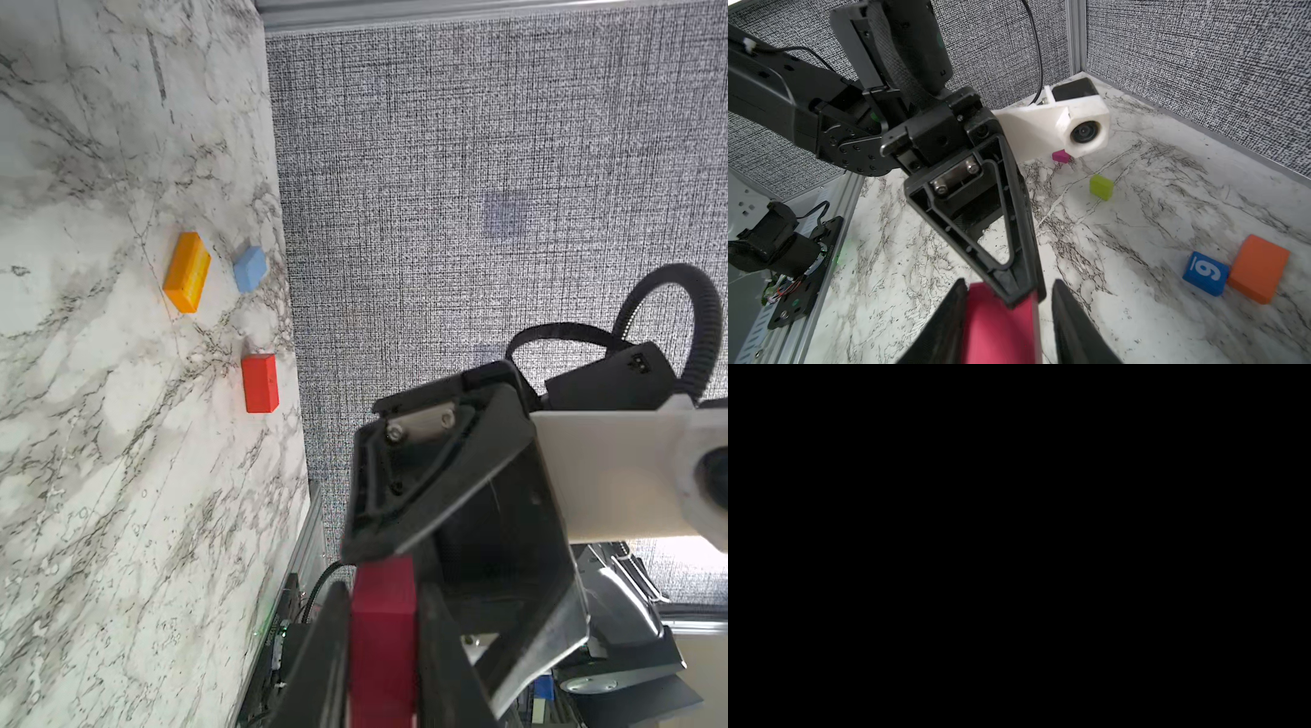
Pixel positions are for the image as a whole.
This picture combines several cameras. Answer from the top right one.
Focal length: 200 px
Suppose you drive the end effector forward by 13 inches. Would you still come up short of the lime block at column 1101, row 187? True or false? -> False
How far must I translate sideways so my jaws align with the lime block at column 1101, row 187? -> Around 140 millimeters right.
